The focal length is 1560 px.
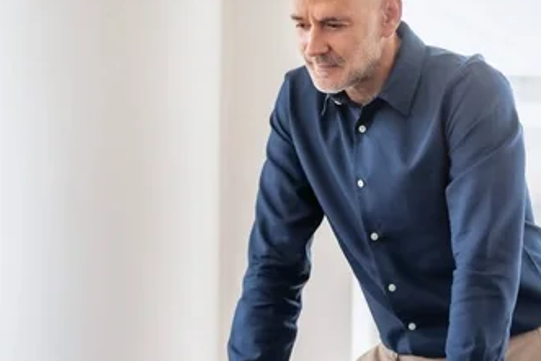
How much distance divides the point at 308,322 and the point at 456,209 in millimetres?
1221

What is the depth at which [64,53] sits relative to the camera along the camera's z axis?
3.70 metres

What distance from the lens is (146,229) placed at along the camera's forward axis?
371cm

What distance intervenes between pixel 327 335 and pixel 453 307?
4.19 ft

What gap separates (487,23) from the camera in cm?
381

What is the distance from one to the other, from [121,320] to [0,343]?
30cm

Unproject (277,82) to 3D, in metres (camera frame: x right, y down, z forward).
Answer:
(0.02, -0.24, 3.91)

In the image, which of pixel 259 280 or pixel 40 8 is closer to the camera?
pixel 259 280

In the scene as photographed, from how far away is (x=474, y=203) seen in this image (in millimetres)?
2669

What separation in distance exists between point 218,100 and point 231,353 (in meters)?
1.04

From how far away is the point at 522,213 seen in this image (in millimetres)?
2685

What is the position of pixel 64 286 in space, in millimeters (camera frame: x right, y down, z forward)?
(-489, 252, 3703)

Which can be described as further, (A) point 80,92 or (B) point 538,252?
(A) point 80,92

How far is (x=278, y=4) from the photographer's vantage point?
3917 millimetres

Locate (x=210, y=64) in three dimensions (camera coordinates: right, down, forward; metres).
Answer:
(-0.15, -0.28, 3.77)

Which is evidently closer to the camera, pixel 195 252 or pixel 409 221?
pixel 409 221

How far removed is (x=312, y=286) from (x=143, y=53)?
0.72 m

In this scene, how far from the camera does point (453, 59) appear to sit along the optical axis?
285cm

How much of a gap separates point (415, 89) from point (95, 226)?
114 centimetres

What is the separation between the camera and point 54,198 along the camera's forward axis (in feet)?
12.2

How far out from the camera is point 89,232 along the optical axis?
3.70 metres
